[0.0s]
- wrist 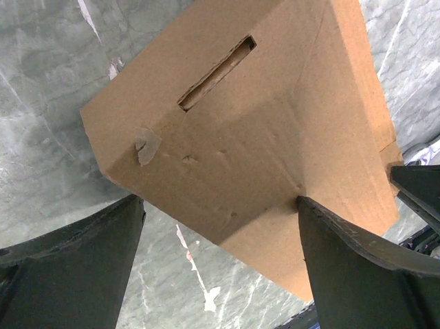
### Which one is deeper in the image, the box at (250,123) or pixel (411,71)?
pixel (411,71)

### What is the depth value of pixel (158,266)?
19.4 cm

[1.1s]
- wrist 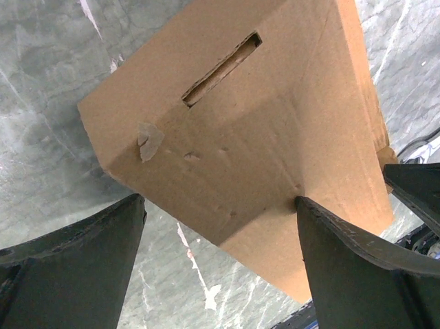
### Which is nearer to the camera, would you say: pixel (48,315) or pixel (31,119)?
pixel (48,315)

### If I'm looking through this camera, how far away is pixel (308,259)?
12.4 cm

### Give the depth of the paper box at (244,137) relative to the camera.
10.8 cm

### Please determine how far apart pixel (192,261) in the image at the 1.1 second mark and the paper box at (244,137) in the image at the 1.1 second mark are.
12.9 cm

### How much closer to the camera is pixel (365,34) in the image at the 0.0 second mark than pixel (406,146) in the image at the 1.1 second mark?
9.9 cm

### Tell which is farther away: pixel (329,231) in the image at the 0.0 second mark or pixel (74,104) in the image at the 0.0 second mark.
pixel (74,104) in the image at the 0.0 second mark

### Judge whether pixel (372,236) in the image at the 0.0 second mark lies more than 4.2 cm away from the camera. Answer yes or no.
yes

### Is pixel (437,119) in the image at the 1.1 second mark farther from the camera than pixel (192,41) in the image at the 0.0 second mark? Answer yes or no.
yes

